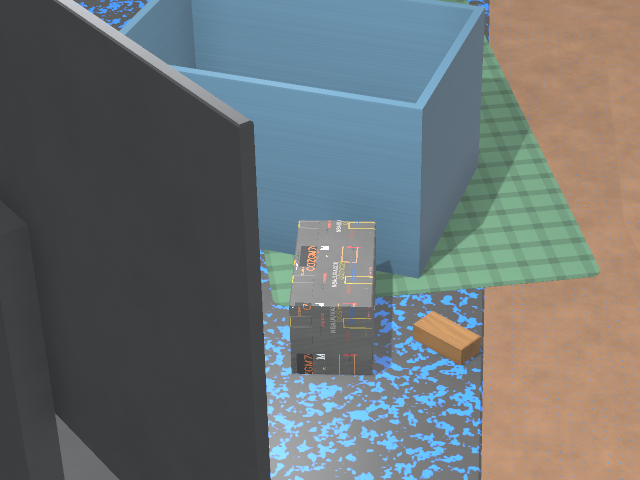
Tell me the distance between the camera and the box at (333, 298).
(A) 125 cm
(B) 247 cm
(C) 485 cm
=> A
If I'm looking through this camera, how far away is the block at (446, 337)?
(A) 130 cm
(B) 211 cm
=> A
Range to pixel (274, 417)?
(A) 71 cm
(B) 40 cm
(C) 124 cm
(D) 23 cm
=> C
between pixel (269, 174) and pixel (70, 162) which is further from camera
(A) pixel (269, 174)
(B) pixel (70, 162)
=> A
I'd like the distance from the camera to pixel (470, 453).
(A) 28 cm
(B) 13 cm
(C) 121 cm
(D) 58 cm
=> C
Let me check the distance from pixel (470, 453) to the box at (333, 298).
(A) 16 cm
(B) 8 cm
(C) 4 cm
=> A
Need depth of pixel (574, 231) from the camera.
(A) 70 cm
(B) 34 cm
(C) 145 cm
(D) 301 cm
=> C
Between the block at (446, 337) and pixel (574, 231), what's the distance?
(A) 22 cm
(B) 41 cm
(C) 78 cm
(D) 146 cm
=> A
